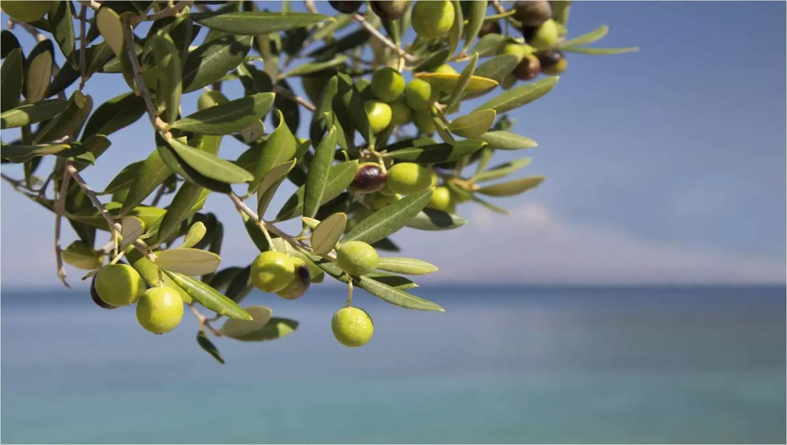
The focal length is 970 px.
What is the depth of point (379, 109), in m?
0.529
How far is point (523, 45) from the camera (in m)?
0.605
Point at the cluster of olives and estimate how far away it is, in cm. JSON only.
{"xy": [135, 291], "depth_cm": 44.4}
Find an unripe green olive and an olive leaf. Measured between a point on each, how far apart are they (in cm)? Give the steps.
Unripe green olive: at (119, 284), depth ~ 43.9 cm
Olive leaf: at (256, 22), depth ~ 41.3 cm
Offset across the image ~ 13.1 cm
Depth offset = 43.9 - 41.3 = 2.6 cm
Total distance = sqrt(offset across the image**2 + depth offset**2) = sqrt(13.1**2 + 2.6**2) = 13.4 cm
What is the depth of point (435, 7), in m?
0.524
